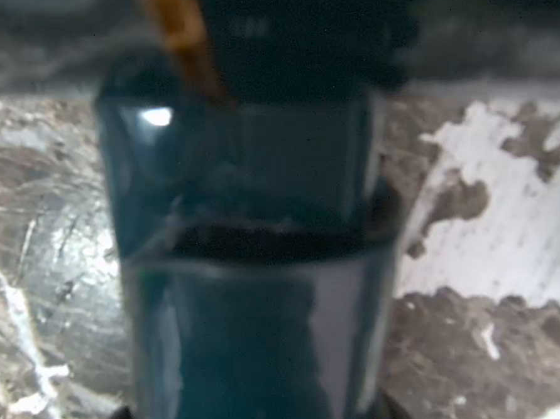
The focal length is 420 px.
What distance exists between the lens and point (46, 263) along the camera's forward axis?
0.091 m

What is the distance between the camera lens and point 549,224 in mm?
96

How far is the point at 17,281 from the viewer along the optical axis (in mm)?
91

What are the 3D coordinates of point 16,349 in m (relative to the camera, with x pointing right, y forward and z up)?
(-0.064, 0.095, -0.032)

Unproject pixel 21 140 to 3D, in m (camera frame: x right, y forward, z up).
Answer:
(-0.056, 0.083, 0.014)

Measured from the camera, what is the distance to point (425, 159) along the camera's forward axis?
91 millimetres

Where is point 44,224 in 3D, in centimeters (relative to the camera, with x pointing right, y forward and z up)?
(-5.3, 8.8, -0.3)

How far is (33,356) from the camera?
0.316 ft

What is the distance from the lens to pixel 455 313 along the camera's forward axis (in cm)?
10.0

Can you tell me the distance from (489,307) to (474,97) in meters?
0.043

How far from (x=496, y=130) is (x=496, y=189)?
11 millimetres

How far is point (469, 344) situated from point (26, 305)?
101 mm

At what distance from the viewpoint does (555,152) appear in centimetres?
9.2

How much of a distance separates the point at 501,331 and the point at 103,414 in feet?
0.310

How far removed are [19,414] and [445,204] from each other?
0.365 feet

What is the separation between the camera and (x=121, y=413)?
71 millimetres

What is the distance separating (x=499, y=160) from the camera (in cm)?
9.2
